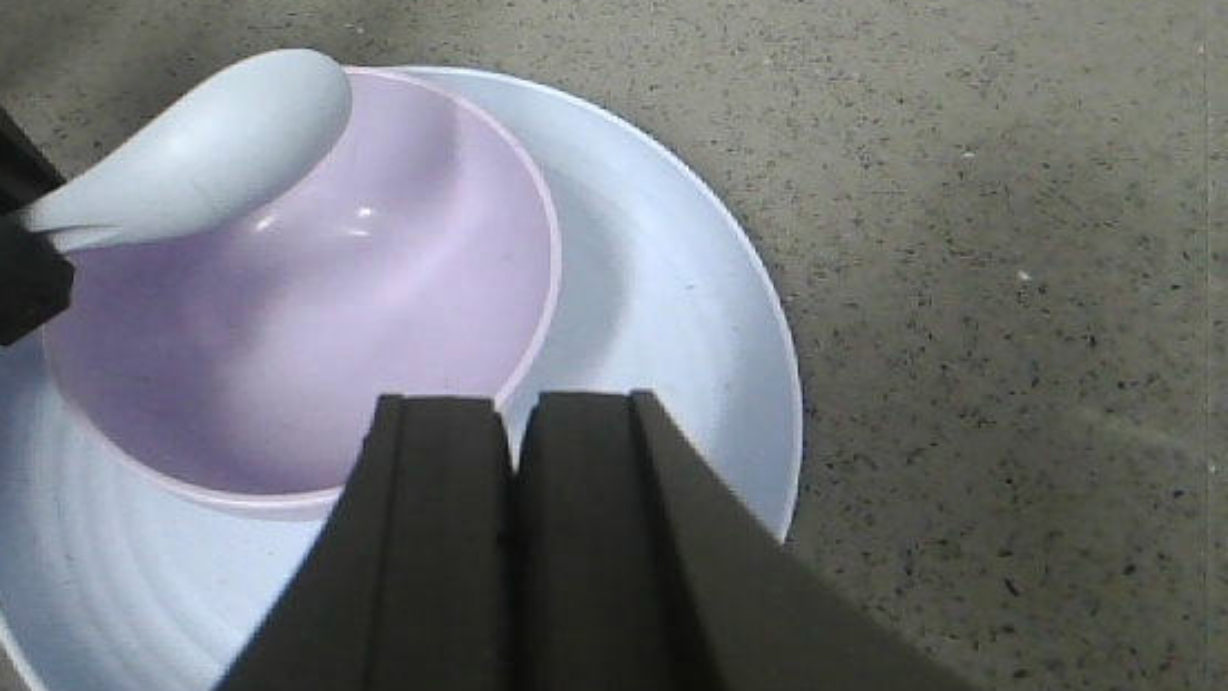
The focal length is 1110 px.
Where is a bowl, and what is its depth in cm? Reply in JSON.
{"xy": [230, 355], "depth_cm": 32.9}
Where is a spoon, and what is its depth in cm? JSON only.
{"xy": [235, 143], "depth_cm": 24.6}
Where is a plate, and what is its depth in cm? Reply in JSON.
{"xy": [125, 589], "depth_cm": 28.7}
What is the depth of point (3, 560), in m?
0.28
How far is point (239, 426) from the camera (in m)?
0.31
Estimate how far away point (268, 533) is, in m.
0.30
